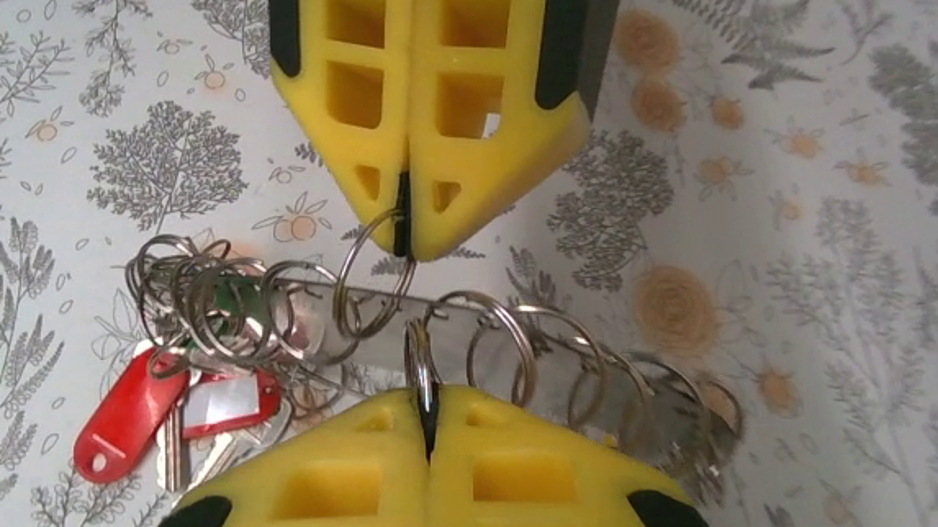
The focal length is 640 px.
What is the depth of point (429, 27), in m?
0.096
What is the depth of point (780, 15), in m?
0.371
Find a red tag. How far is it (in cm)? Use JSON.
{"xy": [238, 400], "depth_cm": 23.2}
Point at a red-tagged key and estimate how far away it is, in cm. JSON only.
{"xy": [113, 441], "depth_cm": 21.7}
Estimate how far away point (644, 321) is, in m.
0.276
